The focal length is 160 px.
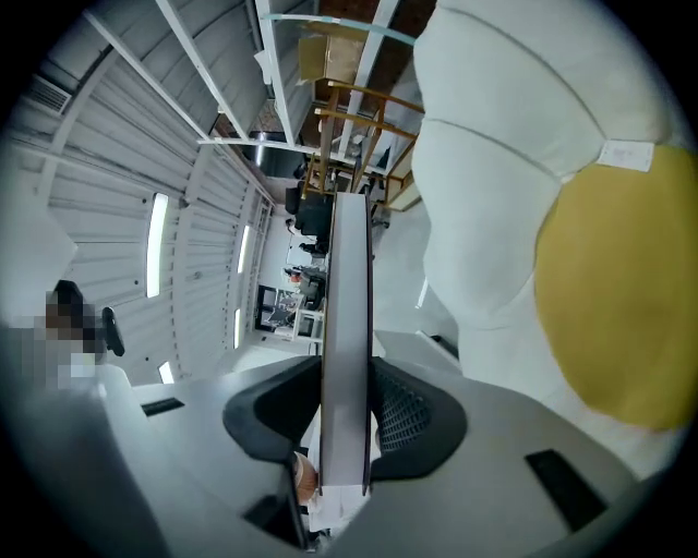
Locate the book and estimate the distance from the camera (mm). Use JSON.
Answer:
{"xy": [347, 306], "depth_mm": 103}

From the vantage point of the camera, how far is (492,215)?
0.20m

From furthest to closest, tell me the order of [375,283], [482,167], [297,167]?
[297,167] → [375,283] → [482,167]

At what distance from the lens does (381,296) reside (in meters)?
1.37

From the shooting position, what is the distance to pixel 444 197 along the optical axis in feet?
0.88

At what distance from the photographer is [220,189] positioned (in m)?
2.67

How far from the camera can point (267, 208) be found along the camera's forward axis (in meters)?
4.72

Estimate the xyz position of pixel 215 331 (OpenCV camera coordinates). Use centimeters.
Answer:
(-335.7, 141.8, 349.0)

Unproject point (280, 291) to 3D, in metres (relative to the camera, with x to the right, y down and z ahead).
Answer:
(-2.014, 0.454, 4.912)

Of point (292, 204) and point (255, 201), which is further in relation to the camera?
point (255, 201)

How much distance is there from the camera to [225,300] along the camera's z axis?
388.6 cm

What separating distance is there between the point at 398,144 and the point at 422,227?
2.351 ft

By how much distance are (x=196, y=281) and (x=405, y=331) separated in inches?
145.95

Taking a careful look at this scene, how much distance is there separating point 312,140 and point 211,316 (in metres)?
4.18

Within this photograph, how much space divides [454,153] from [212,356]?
5298 mm

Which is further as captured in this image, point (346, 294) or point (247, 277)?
point (247, 277)

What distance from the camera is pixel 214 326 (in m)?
3.41

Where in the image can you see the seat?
(490, 184)

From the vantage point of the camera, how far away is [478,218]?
22.3 cm
